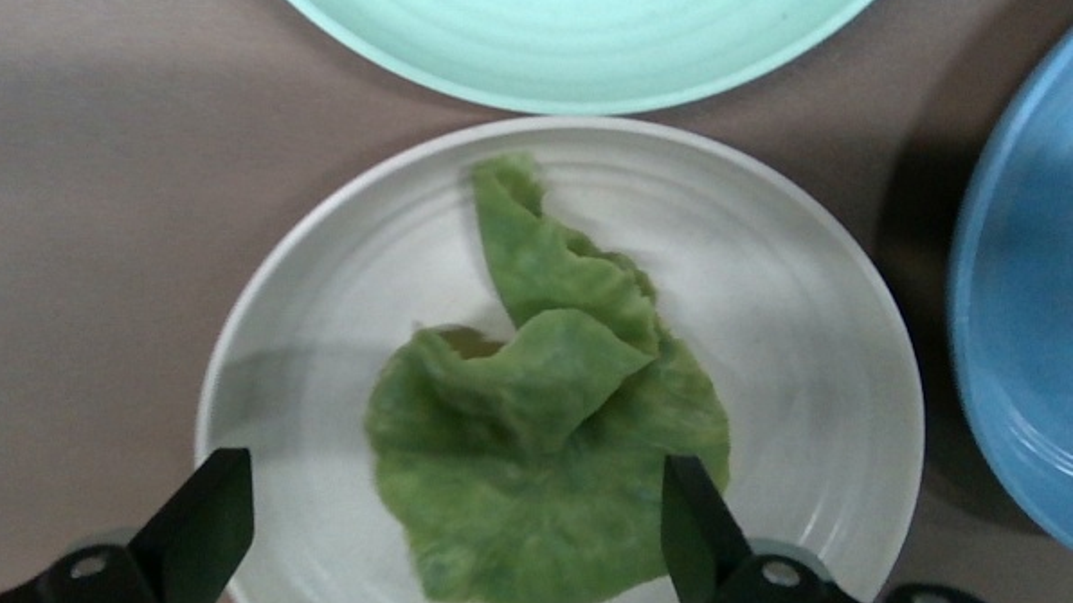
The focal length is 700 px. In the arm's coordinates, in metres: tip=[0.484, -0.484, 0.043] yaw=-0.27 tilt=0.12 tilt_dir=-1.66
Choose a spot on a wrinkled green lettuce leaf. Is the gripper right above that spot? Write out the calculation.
Wrinkled green lettuce leaf: at (522, 449)
Where the gripper would land: (463, 418)
Error right in the picture ≈ 0.017 m
Error up in the picture ≈ -0.009 m
Picture right, in the arm's axes = (cos(yaw), sin(yaw)) = (cos(-0.27), sin(-0.27)) = (0.964, -0.267)
Picture up, in the arm's axes = (-sin(yaw), cos(yaw)) = (0.267, 0.964)
Move = error right × picture right + error up × picture up = 0.017 × (0.964, -0.267) + (-0.009) × (0.267, 0.964) = (0.014, -0.013) m
Target = tip + move = (0.484, -0.484) + (0.014, -0.013) = (0.498, -0.497) m
Length of the move = √(0.014² + (-0.013)²) = 0.019 m
Lined up (within 0.02 m)? 0.019 < 0.02, so yes
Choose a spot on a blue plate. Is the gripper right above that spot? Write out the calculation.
Blue plate: at (1010, 269)
Where the gripper would land: (463, 418)
Error right in the picture ≈ 0.155 m
Error up in the picture ≈ 0.039 m
Picture right, in the arm's axes = (cos(yaw), sin(yaw)) = (cos(-0.27), sin(-0.27)) = (0.964, -0.267)
Picture up, in the arm's axes = (-sin(yaw), cos(yaw)) = (0.267, 0.964)
Move = error right × picture right + error up × picture up = 0.155 × (0.964, -0.267) + 0.039 × (0.267, 0.964) = (0.160, -0.004) m
Target = tip + move = (0.484, -0.484) + (0.160, -0.004) = (0.644, -0.488) m
Length of the move = √(0.160² + (-0.004)²) = 0.160 m
Lined up (within 0.02 m)? 0.160 ≥ 0.02, so no
